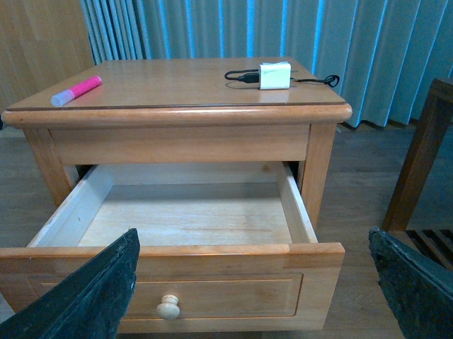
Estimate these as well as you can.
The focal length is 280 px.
How far off is the drawer at (231, 247) from the fingertips in each gripper direction?
A) left 0 in; up 5 in; forward 5 in
B) left 0 in; down 5 in; forward 5 in
Answer: B
find the forward offset of the round knob from the fingertips along the gripper's axis
A) 7 in
B) 4 in
Answer: B
Where is the round knob left-right relative to the gripper fingers, and how far?
A) left 3 in
B) right 3 in
Answer: A
